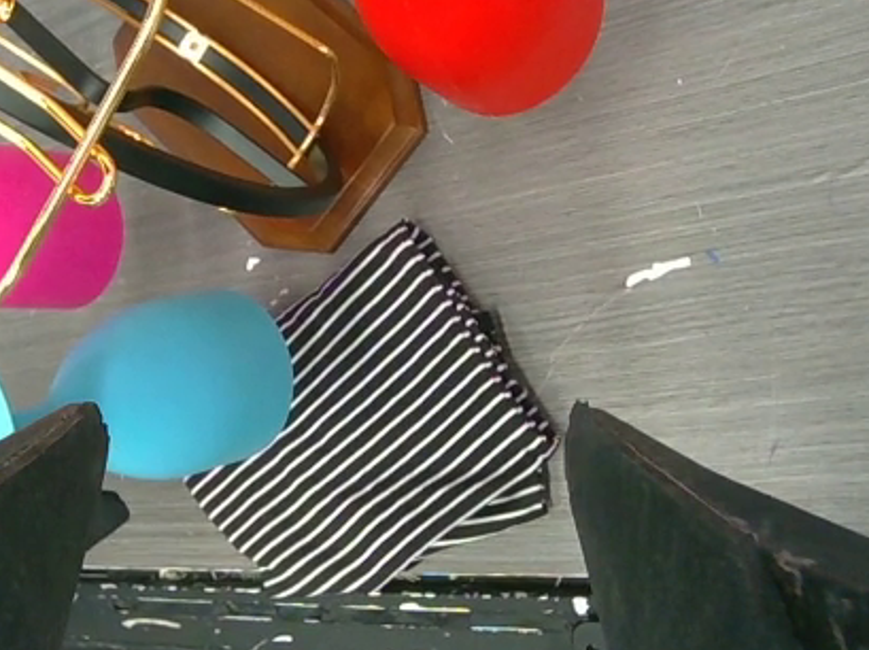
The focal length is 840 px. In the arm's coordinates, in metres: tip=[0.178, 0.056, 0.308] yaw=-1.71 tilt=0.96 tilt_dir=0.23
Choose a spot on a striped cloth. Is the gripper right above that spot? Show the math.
Striped cloth: at (413, 449)
Where the gripper would land: (612, 353)
Error right in the image ≈ -0.104 m
Error up in the image ≈ -0.054 m
Image right, in the arm's axes = (cos(yaw), sin(yaw)) = (cos(-1.71), sin(-1.71)) = (-0.139, -0.990)
Image up, in the arm's axes = (-sin(yaw), cos(yaw)) = (0.990, -0.139)
Move = error right · image right + error up · image up = -0.104 · (-0.139, -0.990) + (-0.054) · (0.990, -0.139) = (-0.039, 0.110) m
Goal = tip + move = (0.178, 0.056) + (-0.039, 0.110) = (0.139, 0.166) m
Distance to move = √((-0.039)² + 0.110²) = 0.117 m
Lined up (within 0.02 m)? 0.117 ≥ 0.02, so no
